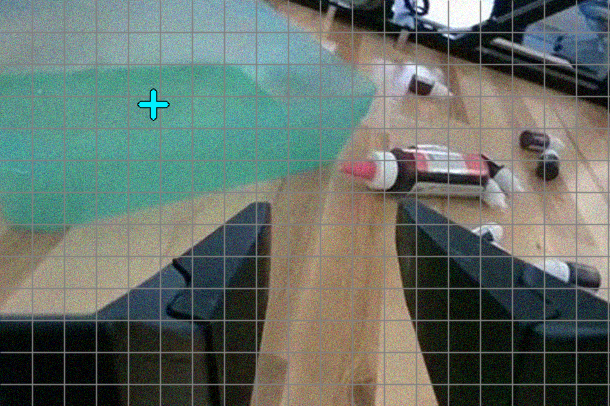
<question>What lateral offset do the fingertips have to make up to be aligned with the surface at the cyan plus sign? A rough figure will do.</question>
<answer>12 cm to the left</answer>
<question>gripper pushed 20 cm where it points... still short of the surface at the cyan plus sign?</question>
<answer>Yes</answer>
